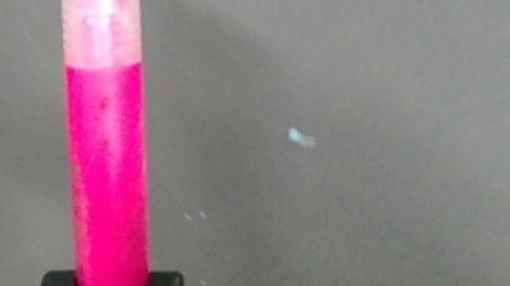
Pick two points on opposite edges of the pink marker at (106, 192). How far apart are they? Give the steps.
Real size ≈ 1.4 cm
Edge pixels: (73, 194), (147, 191)
Apparent size = √((147 − 73)² + (194 − 191)²) = 74 px
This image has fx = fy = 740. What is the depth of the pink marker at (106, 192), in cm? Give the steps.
Distance from the camera = focal length × real size ÷ apparent size = 740 × 1.4 ÷ 74 = 14.0 cm
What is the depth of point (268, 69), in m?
0.225
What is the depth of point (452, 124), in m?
0.222
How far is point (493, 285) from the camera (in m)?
0.230
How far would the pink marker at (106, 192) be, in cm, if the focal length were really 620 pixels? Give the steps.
Distance from the camera = focal length × real size ÷ apparent size = 620 × 1.4 ÷ 74 = 11.7 cm
